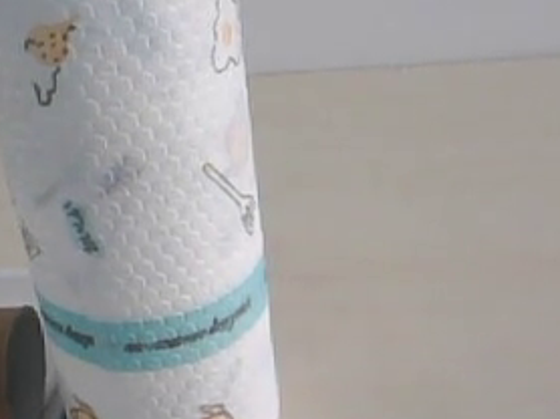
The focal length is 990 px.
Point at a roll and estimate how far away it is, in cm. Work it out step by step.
Position in the image: (125, 162)
Edges: (7, 172), (251, 145)
Size in pixels = sqrt((251 - 7)^2 + (172 - 145)^2) = 245 px
Actual size: about 7.7 cm
Depth = focal length * actual size / size in pixels = 990 * 7.7 / 245 = 31.1 cm
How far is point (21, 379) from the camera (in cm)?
38.1
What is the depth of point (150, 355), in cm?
32.9
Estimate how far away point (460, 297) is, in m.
0.448
